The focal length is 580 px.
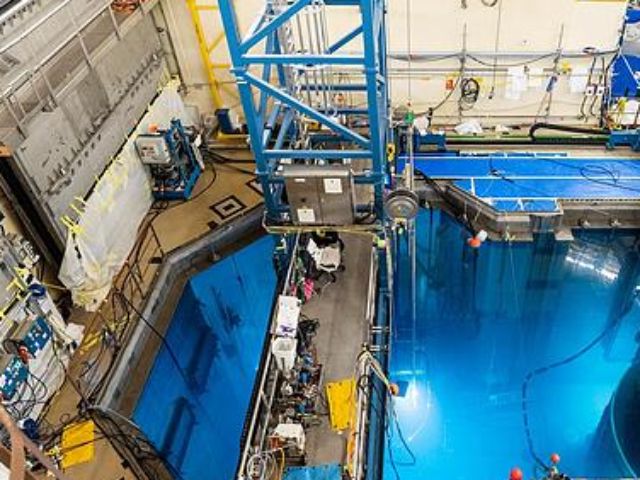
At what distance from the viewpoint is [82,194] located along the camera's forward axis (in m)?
9.36

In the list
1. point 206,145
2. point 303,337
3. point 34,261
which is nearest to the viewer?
point 303,337

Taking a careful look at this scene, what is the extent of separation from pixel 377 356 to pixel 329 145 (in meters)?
5.18

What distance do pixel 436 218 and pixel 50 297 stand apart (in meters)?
6.30

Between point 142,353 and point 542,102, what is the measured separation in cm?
884

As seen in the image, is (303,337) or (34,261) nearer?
(303,337)

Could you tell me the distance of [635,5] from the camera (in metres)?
14.9

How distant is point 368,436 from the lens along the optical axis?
622 centimetres

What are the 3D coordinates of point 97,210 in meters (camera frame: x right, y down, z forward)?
(-3.12, -0.40, 9.22)

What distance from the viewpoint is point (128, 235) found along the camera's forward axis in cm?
1008

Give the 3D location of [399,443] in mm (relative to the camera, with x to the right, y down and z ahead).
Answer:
(1184, 2998, 8293)

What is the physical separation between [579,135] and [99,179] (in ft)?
29.0

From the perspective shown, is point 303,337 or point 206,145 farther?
point 206,145

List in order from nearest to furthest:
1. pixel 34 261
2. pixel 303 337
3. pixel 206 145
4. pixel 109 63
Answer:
pixel 303 337 < pixel 34 261 < pixel 109 63 < pixel 206 145

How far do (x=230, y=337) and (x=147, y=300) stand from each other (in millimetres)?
1495

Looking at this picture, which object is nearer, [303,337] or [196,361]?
[303,337]

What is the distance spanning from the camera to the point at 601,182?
33.3ft

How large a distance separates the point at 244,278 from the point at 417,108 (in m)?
5.01

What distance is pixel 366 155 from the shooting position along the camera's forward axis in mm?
8092

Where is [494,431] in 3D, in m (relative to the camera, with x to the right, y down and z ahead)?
(2.59, 2.85, 8.13)

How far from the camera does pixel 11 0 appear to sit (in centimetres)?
838

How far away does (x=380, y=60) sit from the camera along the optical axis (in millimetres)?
8203

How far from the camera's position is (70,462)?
25.1 feet
